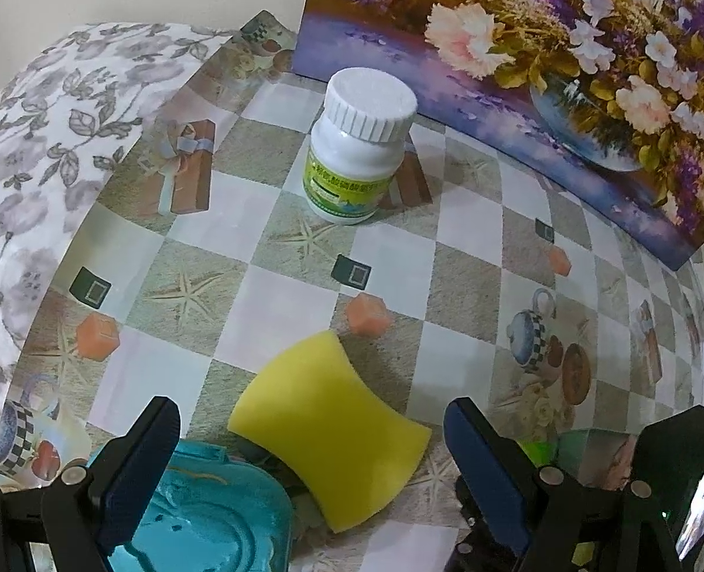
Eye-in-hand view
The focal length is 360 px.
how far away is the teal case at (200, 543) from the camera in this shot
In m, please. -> 0.090m
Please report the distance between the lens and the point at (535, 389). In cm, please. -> 24.7cm
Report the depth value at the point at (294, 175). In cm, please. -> 26.9cm
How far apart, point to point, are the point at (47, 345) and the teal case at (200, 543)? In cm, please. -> 16.3cm
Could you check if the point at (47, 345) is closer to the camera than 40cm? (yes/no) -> yes
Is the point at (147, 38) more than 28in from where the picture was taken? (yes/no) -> no
